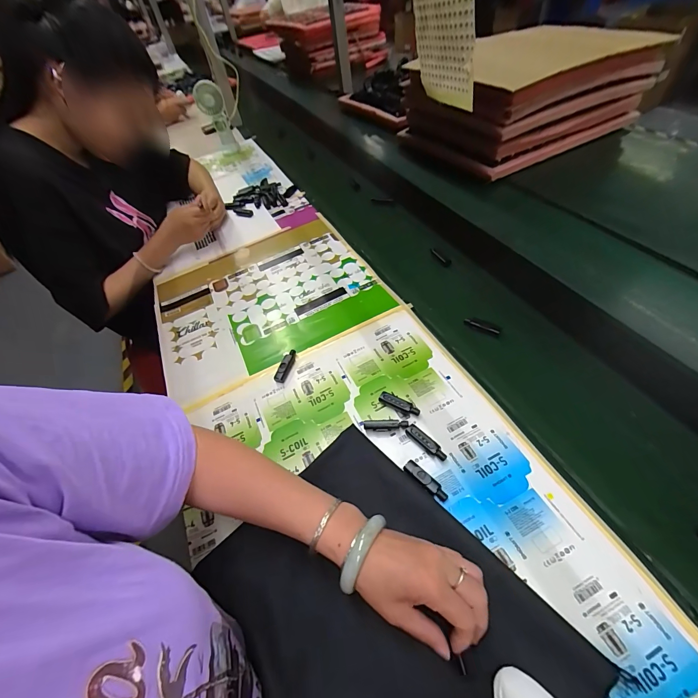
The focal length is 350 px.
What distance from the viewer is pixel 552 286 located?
0.552m

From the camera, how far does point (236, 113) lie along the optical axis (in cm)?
116.3

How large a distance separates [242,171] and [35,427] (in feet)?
3.137

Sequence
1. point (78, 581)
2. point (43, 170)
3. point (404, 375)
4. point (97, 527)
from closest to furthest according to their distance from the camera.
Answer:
1. point (78, 581)
2. point (97, 527)
3. point (404, 375)
4. point (43, 170)

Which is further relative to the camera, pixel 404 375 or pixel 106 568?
pixel 404 375

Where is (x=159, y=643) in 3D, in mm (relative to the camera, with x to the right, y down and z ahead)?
(-110, 171, 198)

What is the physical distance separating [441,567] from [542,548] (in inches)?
4.89

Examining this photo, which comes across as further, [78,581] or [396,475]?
[396,475]

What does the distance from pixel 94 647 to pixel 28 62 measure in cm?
81.6

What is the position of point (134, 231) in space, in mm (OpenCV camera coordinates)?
(-464, -254, 760)

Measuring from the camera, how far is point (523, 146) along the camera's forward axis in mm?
782

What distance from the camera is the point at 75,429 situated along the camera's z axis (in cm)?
24.4

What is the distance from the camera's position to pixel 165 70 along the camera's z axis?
1861 mm

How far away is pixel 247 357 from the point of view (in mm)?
563

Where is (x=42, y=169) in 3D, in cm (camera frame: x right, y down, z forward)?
(-51.0, -29.7, 58.8)

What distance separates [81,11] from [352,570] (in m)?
0.894

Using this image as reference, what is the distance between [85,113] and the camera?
24.53 inches

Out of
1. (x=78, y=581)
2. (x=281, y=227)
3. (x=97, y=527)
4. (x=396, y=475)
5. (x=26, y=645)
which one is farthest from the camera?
(x=281, y=227)

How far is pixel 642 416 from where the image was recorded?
0.401 m

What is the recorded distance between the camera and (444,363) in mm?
491

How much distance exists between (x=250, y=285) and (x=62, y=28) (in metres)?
0.478

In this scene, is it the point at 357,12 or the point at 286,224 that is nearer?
the point at 286,224

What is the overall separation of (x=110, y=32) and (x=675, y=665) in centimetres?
105.3
